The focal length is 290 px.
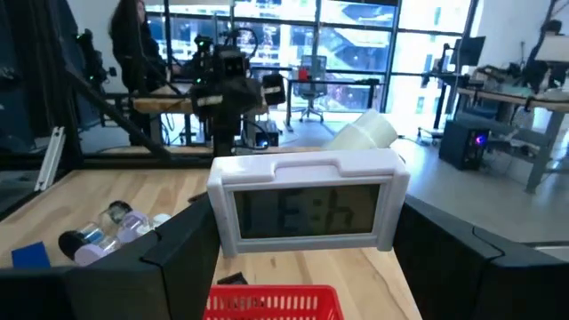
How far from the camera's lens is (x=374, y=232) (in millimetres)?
106

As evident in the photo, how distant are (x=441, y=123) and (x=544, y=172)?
143.5cm

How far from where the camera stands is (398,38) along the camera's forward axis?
440.2 cm

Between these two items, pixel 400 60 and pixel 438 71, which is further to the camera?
pixel 400 60

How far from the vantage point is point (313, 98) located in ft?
14.205

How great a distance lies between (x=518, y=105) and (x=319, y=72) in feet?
7.884

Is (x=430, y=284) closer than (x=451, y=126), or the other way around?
(x=430, y=284)

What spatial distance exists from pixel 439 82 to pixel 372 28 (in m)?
1.323

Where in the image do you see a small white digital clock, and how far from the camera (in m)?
(307, 209), 0.101 m

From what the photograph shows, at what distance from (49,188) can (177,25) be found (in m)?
3.952

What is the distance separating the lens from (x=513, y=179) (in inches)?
115.23

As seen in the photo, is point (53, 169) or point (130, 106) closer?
point (53, 169)

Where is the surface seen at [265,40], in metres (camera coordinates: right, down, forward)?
(-0.256, -1.738, 4.272)

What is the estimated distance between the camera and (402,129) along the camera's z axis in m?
4.188

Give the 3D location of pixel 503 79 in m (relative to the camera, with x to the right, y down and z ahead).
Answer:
(2.382, -0.849, 3.096)

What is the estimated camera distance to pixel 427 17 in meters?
4.320

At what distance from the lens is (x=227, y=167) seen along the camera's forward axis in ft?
0.325

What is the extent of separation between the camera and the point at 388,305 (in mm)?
360
